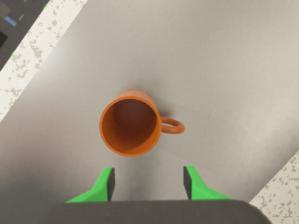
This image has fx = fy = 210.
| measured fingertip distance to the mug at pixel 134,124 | 191mm. |
